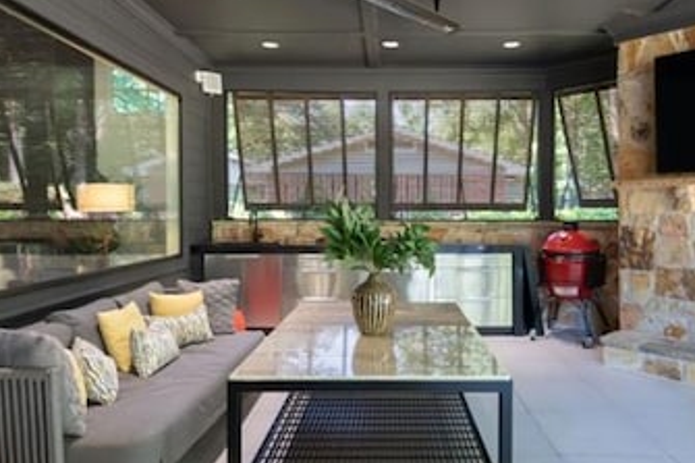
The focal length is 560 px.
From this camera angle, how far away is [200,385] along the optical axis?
3159 millimetres

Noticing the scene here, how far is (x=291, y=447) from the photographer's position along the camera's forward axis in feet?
10.3

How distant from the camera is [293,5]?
14.2 feet

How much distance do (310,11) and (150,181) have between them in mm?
2028

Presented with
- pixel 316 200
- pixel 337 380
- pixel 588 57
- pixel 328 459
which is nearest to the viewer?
pixel 337 380

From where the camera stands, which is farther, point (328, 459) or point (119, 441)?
point (328, 459)

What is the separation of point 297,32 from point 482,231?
2.80m

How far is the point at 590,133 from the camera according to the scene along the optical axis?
5.75 meters

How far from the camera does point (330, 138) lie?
21.2ft

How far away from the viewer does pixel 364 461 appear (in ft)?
9.48

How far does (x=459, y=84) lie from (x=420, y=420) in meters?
3.99

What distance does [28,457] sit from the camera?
2.42 m

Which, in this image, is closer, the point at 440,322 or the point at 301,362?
the point at 301,362

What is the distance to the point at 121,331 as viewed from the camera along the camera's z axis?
349cm

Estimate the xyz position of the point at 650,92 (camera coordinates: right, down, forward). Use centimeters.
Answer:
(258, -118, 449)

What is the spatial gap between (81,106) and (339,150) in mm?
2970

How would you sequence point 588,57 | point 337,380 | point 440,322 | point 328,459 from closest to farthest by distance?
point 337,380, point 328,459, point 440,322, point 588,57

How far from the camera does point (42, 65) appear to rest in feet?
11.7

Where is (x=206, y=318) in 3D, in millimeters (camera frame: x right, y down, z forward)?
(-971, 618, 4179)

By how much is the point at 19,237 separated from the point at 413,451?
247cm

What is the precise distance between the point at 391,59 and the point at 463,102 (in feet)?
3.33

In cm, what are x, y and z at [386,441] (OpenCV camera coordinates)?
(24, 116, 313)

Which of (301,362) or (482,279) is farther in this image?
(482,279)
